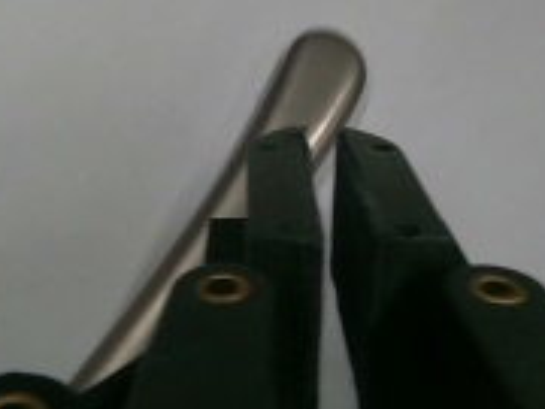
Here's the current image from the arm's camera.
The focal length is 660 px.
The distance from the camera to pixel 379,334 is 7.6 cm.
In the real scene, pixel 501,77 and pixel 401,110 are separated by 2.8 cm, point to point.
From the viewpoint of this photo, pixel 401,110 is 14.3 cm away.
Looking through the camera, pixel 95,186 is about 12.6 cm away.
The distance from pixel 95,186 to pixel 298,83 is 4.5 cm.
